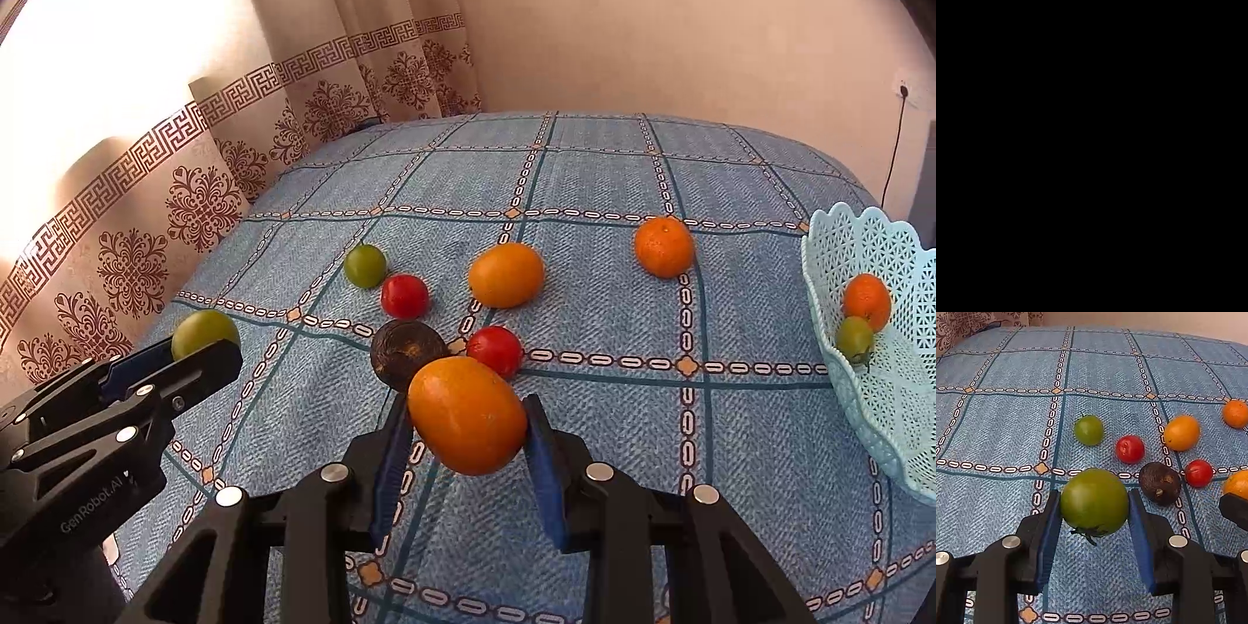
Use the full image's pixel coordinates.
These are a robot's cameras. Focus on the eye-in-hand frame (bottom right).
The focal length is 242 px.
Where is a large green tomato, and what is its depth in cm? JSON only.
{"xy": [1094, 501], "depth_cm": 10.5}
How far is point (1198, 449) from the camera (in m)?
0.26
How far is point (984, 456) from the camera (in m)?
0.23
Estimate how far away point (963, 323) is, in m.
0.51
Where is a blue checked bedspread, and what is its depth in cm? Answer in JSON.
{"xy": [987, 427], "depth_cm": 25.8}
